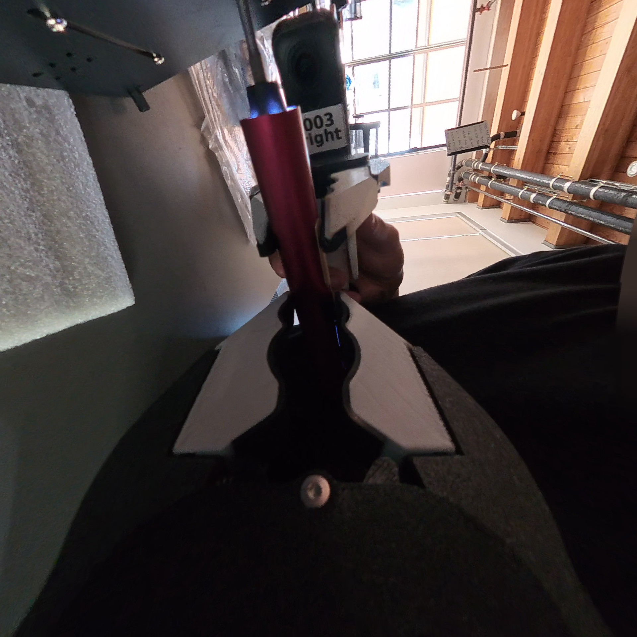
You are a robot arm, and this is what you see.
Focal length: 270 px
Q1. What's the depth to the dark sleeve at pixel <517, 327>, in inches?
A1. 8.5

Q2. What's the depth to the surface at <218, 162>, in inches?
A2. 10.1

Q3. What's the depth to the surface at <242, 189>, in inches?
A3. 11.7

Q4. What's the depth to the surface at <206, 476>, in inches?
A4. 2.3

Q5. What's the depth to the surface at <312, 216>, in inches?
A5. 4.4

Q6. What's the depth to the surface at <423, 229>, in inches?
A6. 180.4

